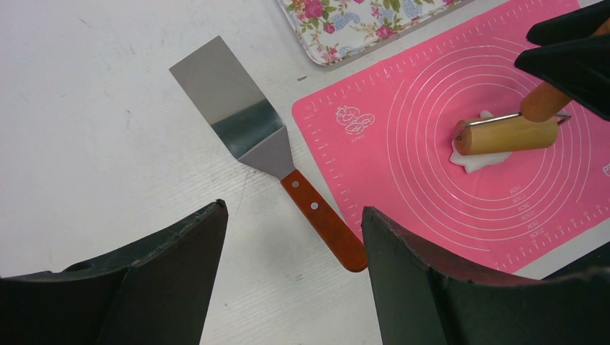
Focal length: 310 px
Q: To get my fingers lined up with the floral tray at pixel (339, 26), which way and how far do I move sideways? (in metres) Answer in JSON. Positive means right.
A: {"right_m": 0.045}
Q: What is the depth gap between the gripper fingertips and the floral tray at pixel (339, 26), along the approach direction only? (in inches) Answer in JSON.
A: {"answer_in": 11.5}
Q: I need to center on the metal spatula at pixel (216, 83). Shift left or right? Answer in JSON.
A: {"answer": "left"}
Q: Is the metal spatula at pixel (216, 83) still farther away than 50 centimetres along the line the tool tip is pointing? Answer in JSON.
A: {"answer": false}
